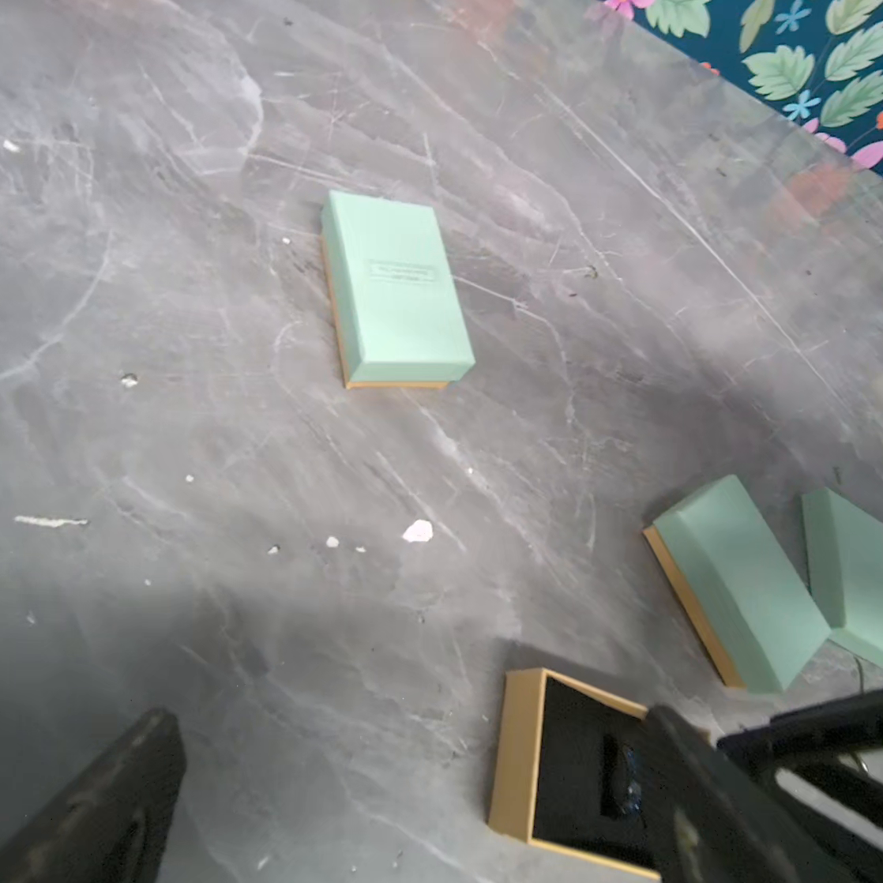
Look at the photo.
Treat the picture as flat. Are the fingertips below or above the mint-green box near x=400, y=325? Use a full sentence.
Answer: In the picture, the fingertips are below the mint-green box near x=400, y=325.
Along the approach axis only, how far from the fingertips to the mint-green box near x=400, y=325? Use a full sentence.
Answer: The axial distance from the jaws to the mint-green box near x=400, y=325 is 5.7 inches.
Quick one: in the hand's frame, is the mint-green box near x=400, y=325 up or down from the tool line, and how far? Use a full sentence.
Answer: The up/down move of the end effector in its own frame that lines it up with the mint-green box near x=400, y=325 is 1.1 inches up.
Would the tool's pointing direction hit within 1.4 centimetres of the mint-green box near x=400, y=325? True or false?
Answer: False.
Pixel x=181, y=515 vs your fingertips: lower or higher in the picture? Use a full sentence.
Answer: In the picture, pixel x=181, y=515 appears higher than the fingertips.
